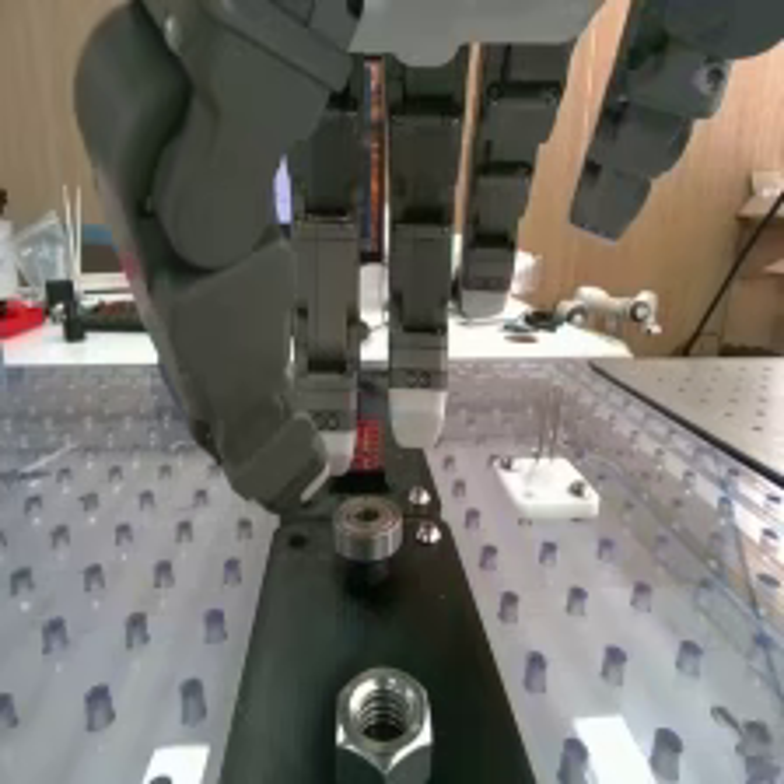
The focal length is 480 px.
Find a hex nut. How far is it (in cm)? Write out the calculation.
Pixel: (383, 715)
Edges: (337, 724), (432, 724)
Size in pixels = 432 - 337 = 95 px
Actual size ≈ 1.8 cm
Depth = focal length × actual size / size in pixels = 480 × 1.8 / 95 = 9.1 cm
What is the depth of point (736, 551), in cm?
18.8
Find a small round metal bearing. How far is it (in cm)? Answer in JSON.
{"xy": [369, 526], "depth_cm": 15.2}
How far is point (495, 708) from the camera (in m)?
0.116
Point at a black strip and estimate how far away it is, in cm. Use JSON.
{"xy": [460, 656], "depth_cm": 12.9}
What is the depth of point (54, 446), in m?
0.263
